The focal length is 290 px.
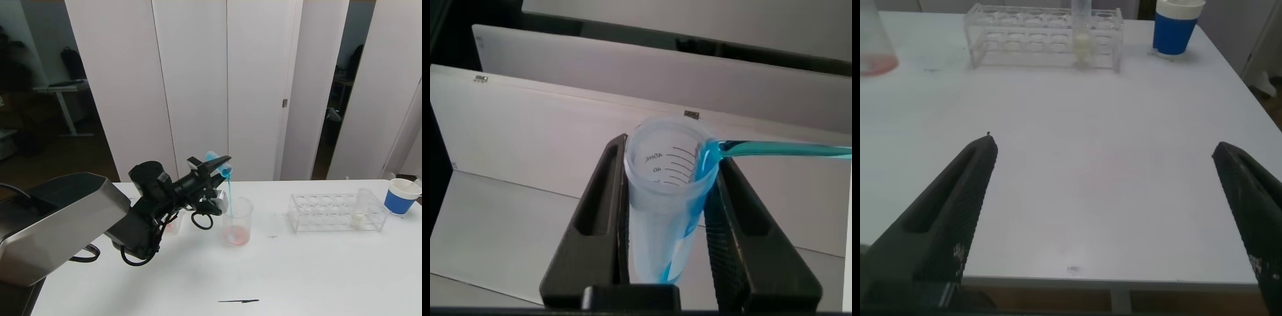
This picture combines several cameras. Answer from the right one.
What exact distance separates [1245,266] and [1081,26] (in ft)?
1.26

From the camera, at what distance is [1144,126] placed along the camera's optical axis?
36.1cm

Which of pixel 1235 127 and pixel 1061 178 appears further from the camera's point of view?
pixel 1235 127

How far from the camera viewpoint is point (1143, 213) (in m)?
0.27

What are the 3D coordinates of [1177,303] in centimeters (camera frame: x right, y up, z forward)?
(8.7, -12.0, 22.9)

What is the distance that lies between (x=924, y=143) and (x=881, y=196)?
3.08 inches

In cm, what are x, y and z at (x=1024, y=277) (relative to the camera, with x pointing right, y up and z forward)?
(-3.6, -9.4, 22.3)

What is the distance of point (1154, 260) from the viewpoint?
0.23m

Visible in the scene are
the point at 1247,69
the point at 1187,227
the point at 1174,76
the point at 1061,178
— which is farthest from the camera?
the point at 1247,69

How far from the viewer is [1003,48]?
48.2 centimetres

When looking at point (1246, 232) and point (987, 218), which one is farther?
point (987, 218)

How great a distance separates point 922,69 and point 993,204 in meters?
0.31

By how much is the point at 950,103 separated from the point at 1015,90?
90mm

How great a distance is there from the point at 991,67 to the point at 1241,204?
1.470ft

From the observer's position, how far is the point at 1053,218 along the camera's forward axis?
26.3cm

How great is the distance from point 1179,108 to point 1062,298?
28.8cm

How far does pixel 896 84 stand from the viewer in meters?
0.43

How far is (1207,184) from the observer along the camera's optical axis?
29.2cm

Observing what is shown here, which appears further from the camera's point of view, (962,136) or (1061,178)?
(962,136)

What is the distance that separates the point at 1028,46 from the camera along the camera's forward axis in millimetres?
483

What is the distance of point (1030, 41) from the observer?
465 mm

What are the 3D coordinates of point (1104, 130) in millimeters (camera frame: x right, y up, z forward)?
(42, 34, 356)

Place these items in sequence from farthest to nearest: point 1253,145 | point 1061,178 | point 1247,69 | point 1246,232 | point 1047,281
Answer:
1. point 1247,69
2. point 1253,145
3. point 1061,178
4. point 1047,281
5. point 1246,232
